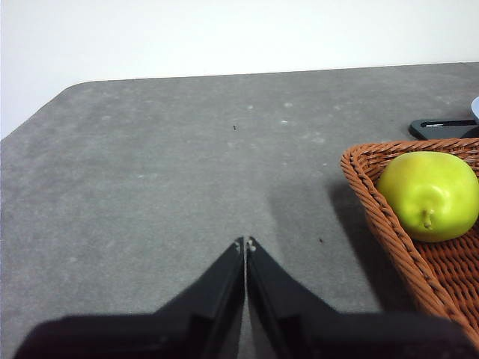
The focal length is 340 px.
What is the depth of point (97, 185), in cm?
38.9
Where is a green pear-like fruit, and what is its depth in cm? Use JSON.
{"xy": [428, 194], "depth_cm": 23.5}
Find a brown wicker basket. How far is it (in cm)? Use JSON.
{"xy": [374, 203], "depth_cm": 24.1}
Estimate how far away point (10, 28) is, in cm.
64.4
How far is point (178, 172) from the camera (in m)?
0.407
